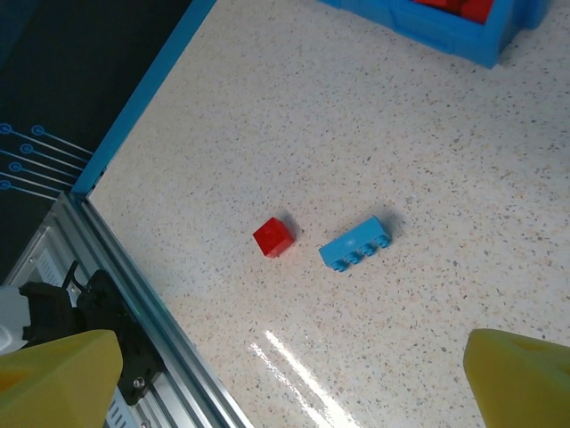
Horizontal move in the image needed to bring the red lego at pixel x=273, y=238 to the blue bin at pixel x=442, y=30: right.
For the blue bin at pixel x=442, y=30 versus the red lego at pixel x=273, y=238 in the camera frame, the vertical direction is up.
